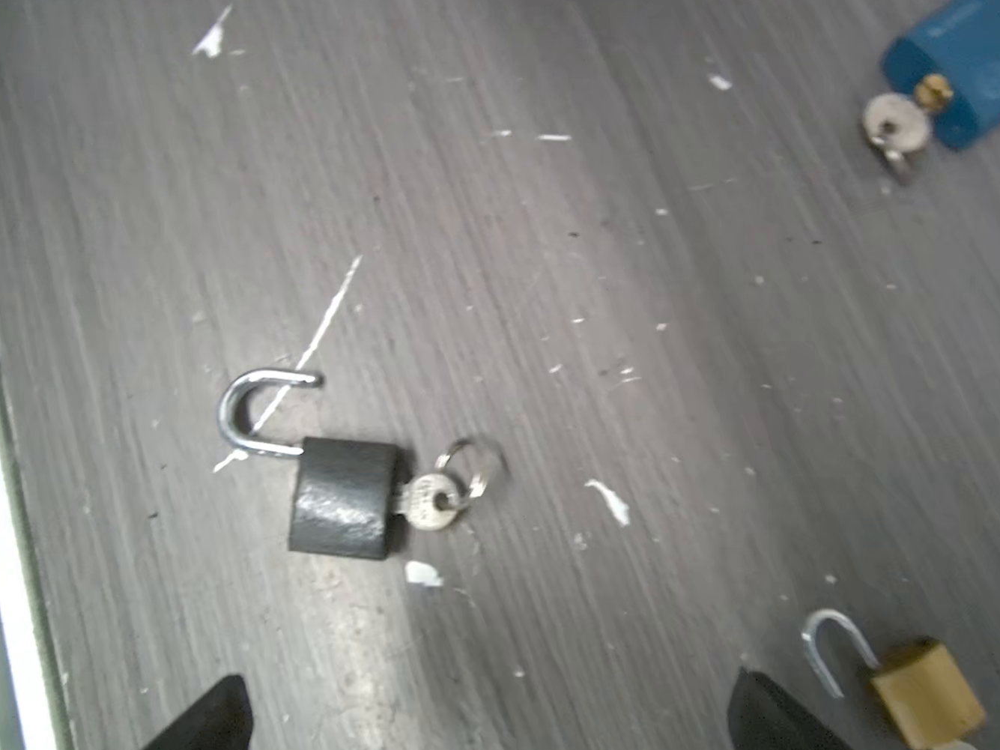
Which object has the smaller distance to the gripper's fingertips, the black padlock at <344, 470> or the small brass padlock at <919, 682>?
The black padlock
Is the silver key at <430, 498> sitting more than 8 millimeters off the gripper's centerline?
Yes
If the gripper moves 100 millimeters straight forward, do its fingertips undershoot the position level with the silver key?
No
